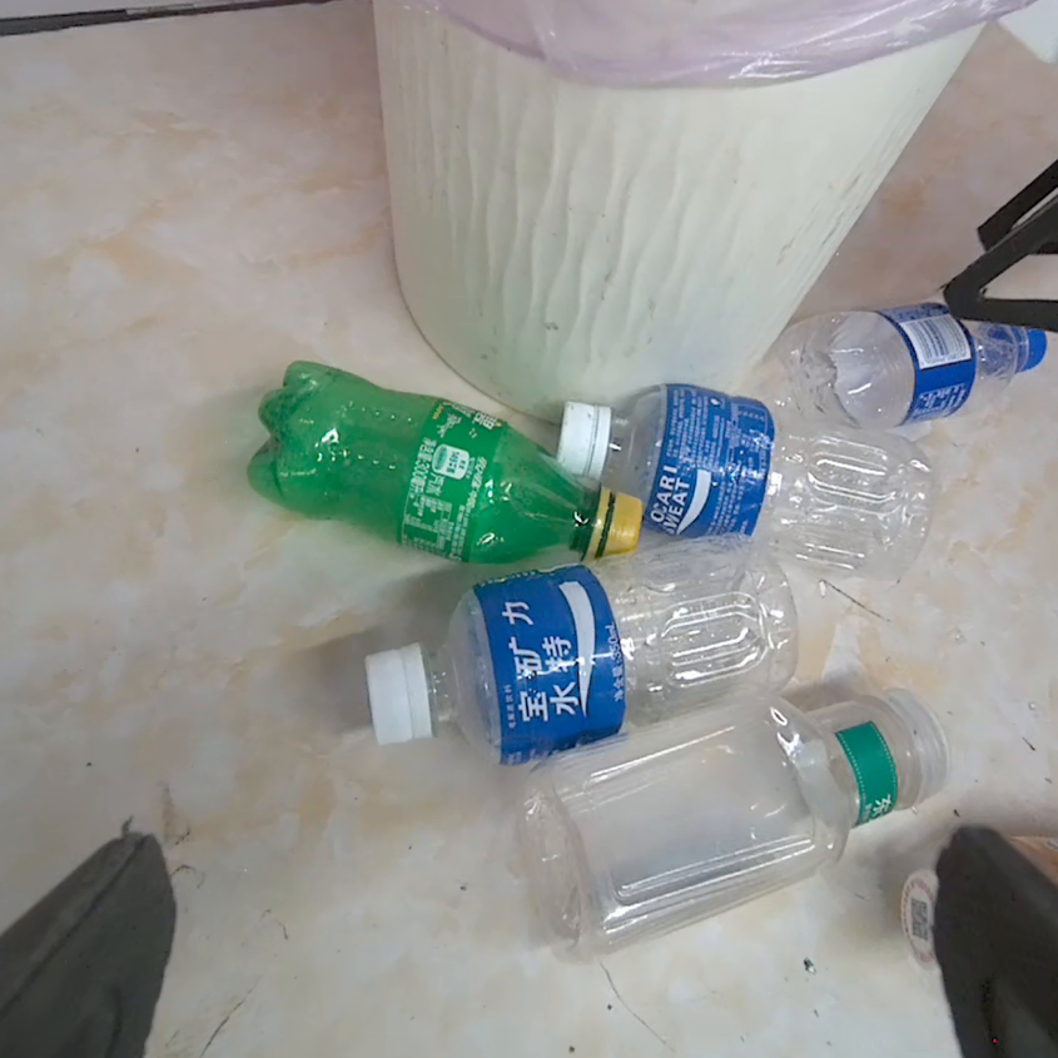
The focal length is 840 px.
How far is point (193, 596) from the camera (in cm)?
34.6
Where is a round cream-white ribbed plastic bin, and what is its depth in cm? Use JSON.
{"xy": [617, 225], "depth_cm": 30.0}
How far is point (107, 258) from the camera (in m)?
0.431
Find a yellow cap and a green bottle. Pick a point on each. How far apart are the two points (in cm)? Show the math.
Yellow cap: pixel (617, 507), depth ≈ 34.5 cm
Green bottle: pixel (408, 465), depth ≈ 32.8 cm
Offset in the image plane ≈ 8.5 cm
Depth offset = 34.5 - 32.8 = 1.7 cm
Distance = √(offset in the image plane² + depth offset²) = √(8.5² + 1.7²) = 8.7 cm
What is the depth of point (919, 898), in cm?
30.0
